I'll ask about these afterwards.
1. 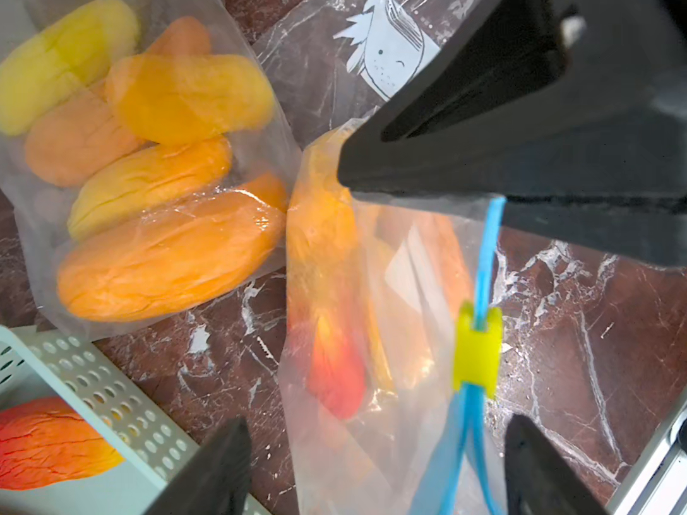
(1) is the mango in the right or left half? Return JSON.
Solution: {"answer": "left"}
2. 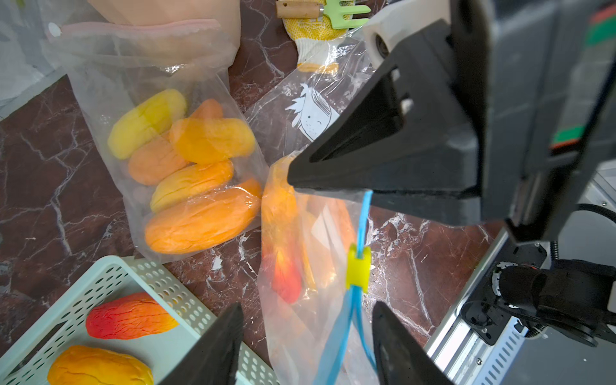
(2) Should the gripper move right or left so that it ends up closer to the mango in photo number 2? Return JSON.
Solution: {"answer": "left"}
